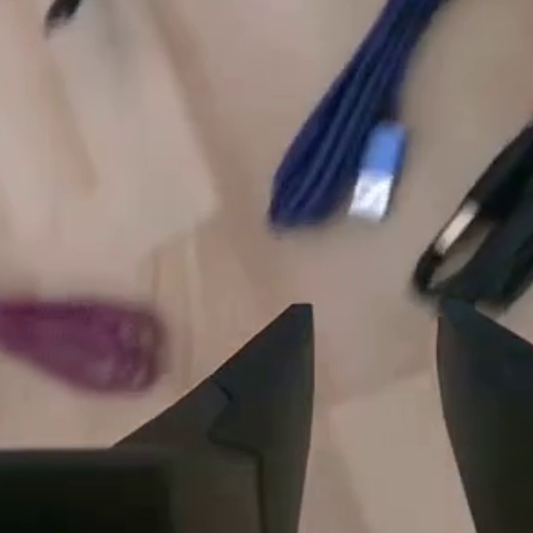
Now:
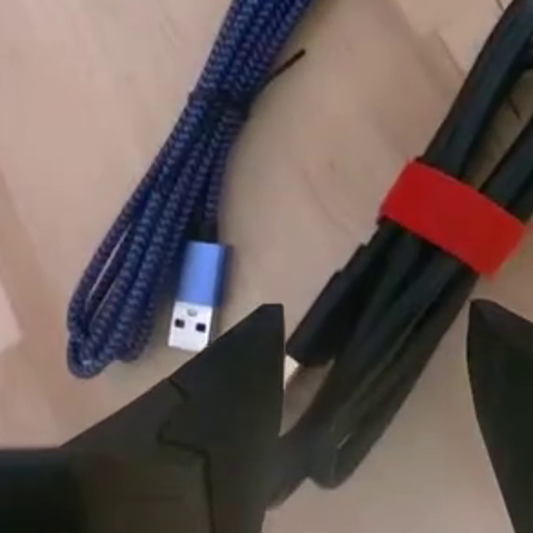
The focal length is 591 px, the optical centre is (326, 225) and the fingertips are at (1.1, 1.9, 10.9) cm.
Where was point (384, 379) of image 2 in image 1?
out of view
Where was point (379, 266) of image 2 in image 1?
out of view
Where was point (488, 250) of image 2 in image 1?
out of view
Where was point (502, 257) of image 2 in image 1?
out of view
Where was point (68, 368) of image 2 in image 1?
[267, 229]
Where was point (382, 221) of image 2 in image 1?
out of view
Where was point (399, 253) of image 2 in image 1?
out of view
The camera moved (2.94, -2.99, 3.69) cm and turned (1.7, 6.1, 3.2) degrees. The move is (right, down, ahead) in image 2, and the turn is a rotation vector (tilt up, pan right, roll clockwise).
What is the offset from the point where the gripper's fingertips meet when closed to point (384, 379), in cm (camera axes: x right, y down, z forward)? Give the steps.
Same point in image 1: out of view, so can't triangulate
Estimated depth ≈ 12.9 cm
Right of the camera = (x − centre x) × depth / focal length = (384 − 326) × 12.9 / 591 = 1.3 cm
Down from the camera = (y − centre y) × depth / focal length = (379 − 225) × 12.9 / 591 = 3.4 cm
Offset = (right, down, depth) − fingertips = (1.3, 3.4, 12.9) − (1.1, 1.9, 10.9) = (0.2, 1.5, 2.0) cm
Is that point where the fingertips would close? no
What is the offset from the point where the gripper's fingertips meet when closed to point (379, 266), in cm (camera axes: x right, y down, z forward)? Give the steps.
Same point in image 1: out of view, so can't triangulate
Estimated depth ≈ 12.8 cm
Right of the camera = (x − centre x) × depth / focal length = (379 − 326) × 12.8 / 591 = 1.1 cm
Down from the camera = (y − centre y) × depth / focal length = (266 − 225) × 12.8 / 591 = 0.9 cm
Offset = (right, down, depth) − fingertips = (1.1, 0.9, 12.8) − (1.1, 1.9, 10.9) = (0.0, -1.0, 1.9) cm
Is that point where the fingertips would close? no
